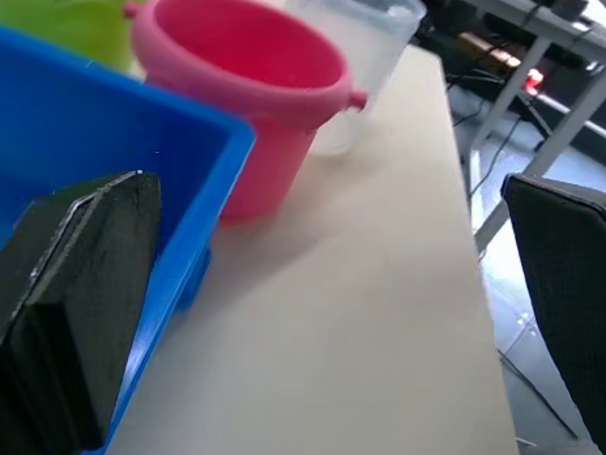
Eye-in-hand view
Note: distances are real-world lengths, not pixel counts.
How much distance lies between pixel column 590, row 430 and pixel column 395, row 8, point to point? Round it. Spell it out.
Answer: thirty-five centimetres
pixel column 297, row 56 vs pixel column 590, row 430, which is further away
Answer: pixel column 297, row 56
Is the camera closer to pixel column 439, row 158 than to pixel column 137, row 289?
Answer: no
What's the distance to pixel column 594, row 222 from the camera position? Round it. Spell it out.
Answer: seven centimetres
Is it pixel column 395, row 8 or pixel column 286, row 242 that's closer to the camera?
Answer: pixel column 286, row 242
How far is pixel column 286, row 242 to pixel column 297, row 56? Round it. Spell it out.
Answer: eleven centimetres
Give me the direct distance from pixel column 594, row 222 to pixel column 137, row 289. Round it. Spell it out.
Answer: seven centimetres
